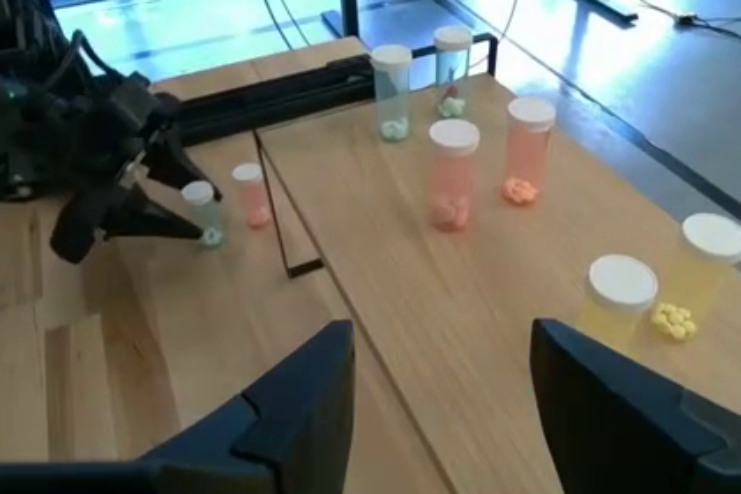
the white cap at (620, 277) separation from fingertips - 138mm
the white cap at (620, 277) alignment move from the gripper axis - Right: 76mm, then down: 35mm
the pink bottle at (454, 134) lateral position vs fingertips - Right: 18mm
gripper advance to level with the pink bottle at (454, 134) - 206mm
